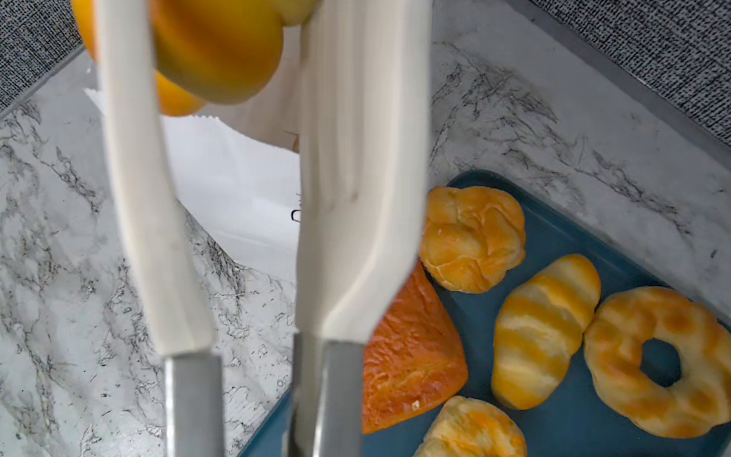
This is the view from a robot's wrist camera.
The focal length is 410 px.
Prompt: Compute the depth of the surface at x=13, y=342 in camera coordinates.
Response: The surface at x=13, y=342 sits 34.6 centimeters from the camera.

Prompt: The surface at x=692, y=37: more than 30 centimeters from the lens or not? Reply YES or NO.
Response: YES.

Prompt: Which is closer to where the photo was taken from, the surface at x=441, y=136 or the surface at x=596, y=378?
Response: Between the surface at x=441, y=136 and the surface at x=596, y=378, the one closer to the camera is the surface at x=596, y=378.

